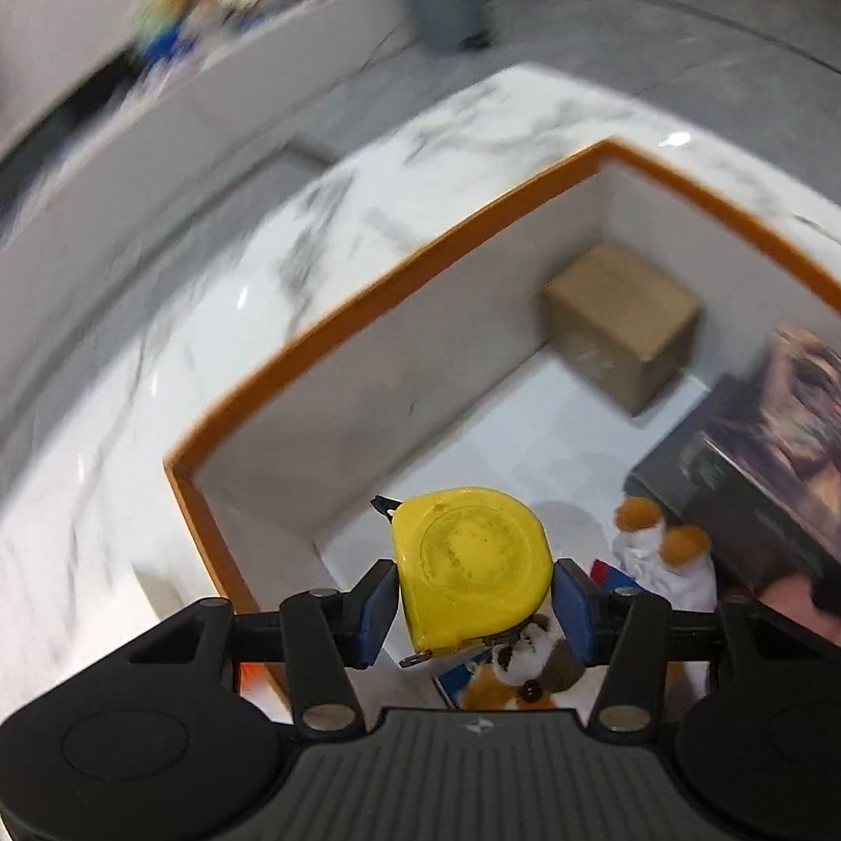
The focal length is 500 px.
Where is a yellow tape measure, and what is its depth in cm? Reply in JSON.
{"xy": [471, 560], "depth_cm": 13.8}
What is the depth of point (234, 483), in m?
0.171
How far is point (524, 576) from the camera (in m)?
0.136
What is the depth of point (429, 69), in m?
1.217
